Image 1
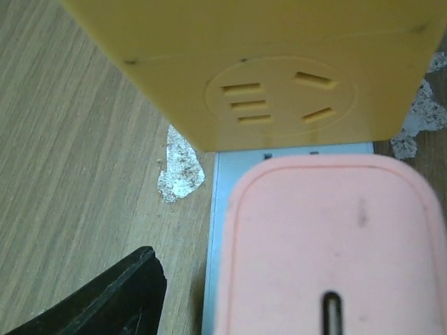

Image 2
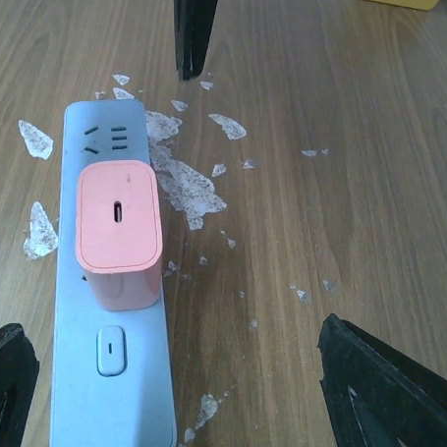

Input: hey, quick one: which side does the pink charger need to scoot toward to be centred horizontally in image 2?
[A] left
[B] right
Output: B
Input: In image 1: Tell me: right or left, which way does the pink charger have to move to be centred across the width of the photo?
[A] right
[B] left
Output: B
